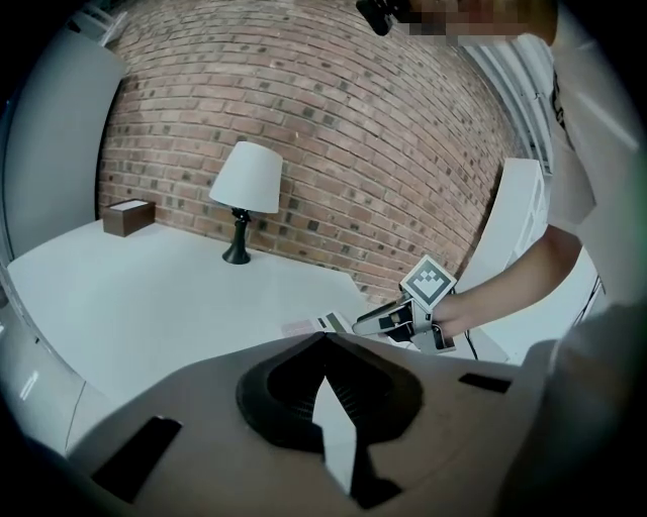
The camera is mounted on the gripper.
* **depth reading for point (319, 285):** 55.0 cm
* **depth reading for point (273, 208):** 42.3 cm
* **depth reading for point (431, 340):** 20.3 cm
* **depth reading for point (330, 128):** 47.0 cm
